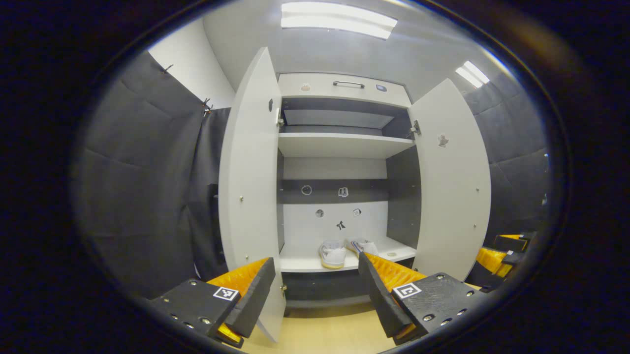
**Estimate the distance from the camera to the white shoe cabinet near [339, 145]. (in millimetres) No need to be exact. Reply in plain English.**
The camera is separated from the white shoe cabinet near [339, 145] by 584 millimeters.

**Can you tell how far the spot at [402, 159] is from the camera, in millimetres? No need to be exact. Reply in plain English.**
Looking through the camera, the spot at [402, 159] is about 639 millimeters away.

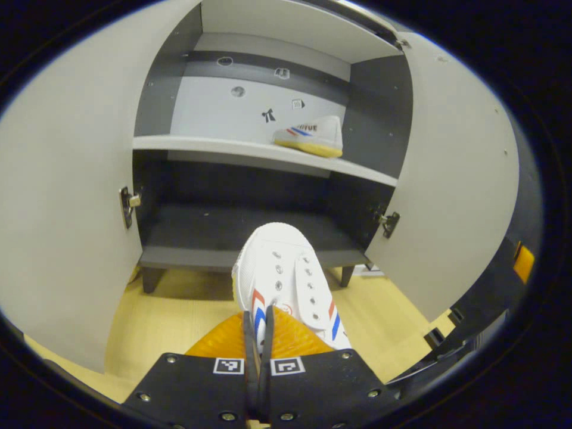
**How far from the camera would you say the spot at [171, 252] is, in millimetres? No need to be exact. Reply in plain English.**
The camera sees the spot at [171, 252] at a depth of 265 millimeters.

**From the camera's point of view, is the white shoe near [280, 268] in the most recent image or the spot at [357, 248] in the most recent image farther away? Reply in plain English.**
Of the two, the spot at [357, 248] in the most recent image and the white shoe near [280, 268] in the most recent image, the farther is the spot at [357, 248] in the most recent image.

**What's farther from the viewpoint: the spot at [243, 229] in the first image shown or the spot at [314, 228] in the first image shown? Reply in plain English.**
Looking at the spot at [243, 229] in the first image shown and the spot at [314, 228] in the first image shown, the one further back is the spot at [314, 228] in the first image shown.

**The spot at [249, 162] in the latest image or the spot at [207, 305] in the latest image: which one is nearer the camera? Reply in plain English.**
The nearer to the camera, of the spot at [249, 162] in the latest image and the spot at [207, 305] in the latest image, is the spot at [207, 305] in the latest image.

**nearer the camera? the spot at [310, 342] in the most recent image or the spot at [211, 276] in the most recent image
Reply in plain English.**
Between the spot at [310, 342] in the most recent image and the spot at [211, 276] in the most recent image, the lens is nearest to the spot at [310, 342] in the most recent image.

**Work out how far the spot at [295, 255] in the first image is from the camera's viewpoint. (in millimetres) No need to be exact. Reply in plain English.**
The picture puts the spot at [295, 255] in the first image at a depth of 598 millimeters.

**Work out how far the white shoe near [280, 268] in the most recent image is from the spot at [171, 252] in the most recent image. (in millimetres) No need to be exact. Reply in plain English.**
The vector from the white shoe near [280, 268] in the most recent image to the spot at [171, 252] in the most recent image has a length of 219 millimeters.

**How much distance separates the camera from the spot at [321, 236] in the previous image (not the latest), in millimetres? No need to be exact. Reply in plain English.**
The estimated depth of the spot at [321, 236] in the previous image (not the latest) from the camera is 745 millimeters.

